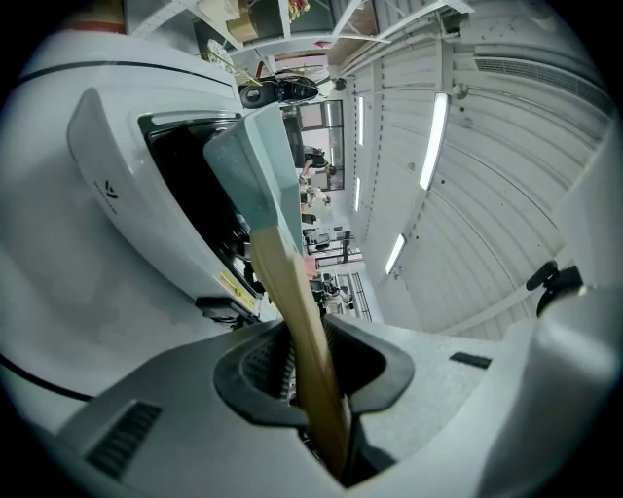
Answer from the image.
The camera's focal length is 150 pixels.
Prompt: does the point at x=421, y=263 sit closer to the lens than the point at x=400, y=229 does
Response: Yep

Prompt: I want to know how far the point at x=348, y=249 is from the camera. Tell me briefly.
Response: Looks like 5.13 meters.

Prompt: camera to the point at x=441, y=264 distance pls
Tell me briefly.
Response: 1.88 meters, roughly.

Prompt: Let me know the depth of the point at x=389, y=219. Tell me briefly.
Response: Roughly 3.41 meters from the viewpoint.

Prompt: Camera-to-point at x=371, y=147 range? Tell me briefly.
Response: 3.15 meters or so.

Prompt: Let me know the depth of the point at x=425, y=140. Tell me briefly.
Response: About 1.66 meters.

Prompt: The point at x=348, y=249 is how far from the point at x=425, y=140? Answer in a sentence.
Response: I get 3.93 meters.

